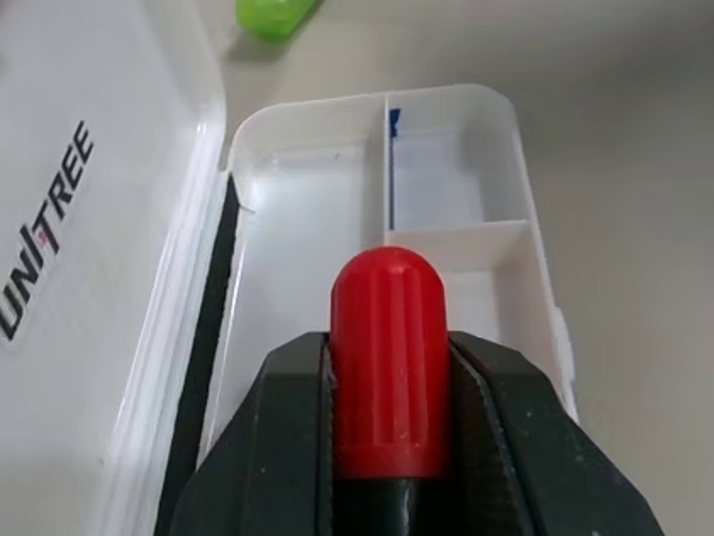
For this image, is the camera closer to the spot at 348,448 or not, when compared with the spot at 467,39?
Yes.
Which is the far one, the spot at 389,341 or the spot at 17,139?
spot at 17,139
How far does the spot at 397,302 lie from the point of view of this shot in centimetres? Number only.
8.9
Which lies at the greater depth: the spot at 233,521 or the spot at 390,219?
spot at 390,219
What's the distance between the spot at 397,302 and the spot at 390,219 in centimetres? Number only.
9.0
Between the spot at 233,521 and the spot at 467,39, what's the distance in centimetres? Number only.
22.1
If I drew a straight line from the spot at 389,341 to the spot at 17,139, how long would it be in centimetres? Number only.
7.2
